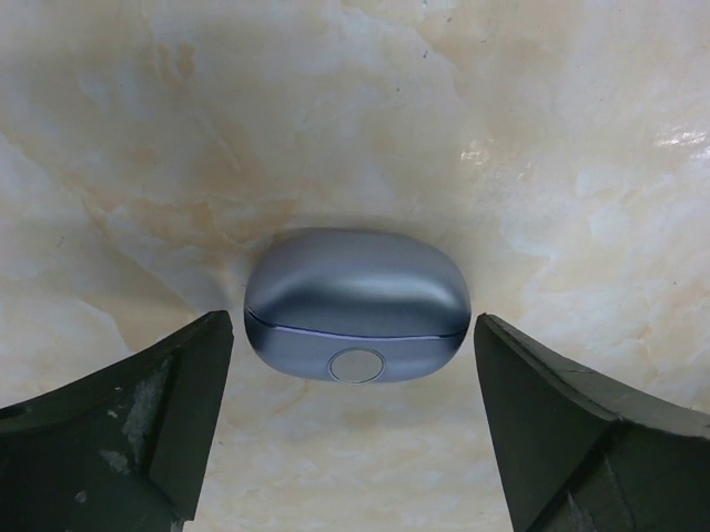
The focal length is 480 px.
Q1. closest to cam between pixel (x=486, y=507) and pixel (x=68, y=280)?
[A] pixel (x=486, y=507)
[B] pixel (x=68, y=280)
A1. B

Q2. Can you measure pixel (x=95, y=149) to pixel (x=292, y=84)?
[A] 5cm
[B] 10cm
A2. A

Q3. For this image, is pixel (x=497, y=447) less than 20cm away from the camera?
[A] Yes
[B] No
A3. A

